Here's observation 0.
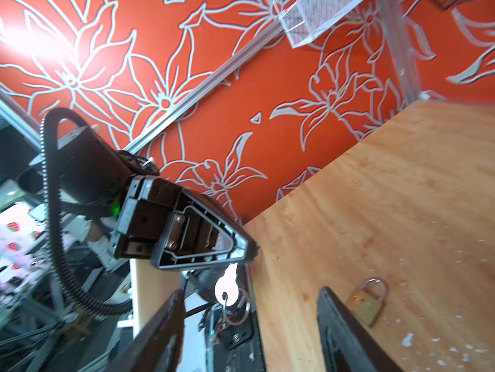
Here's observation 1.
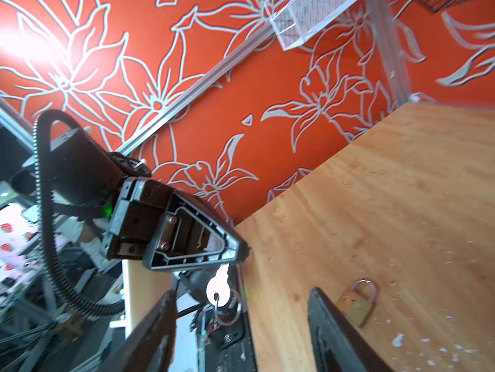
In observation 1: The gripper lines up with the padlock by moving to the right.
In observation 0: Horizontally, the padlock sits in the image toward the right.
